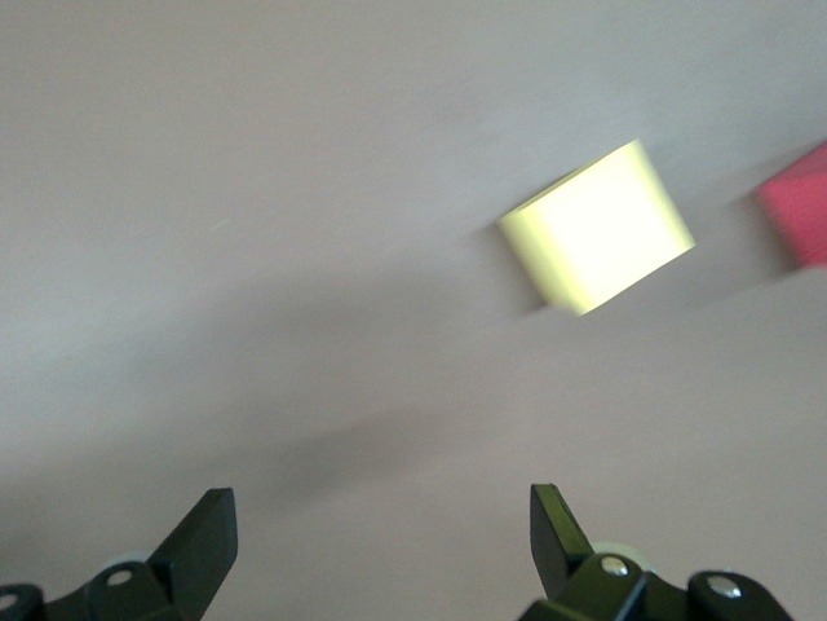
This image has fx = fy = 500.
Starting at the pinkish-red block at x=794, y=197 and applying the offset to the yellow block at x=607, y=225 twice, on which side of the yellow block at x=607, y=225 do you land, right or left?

left

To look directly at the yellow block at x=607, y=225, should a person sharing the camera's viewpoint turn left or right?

right

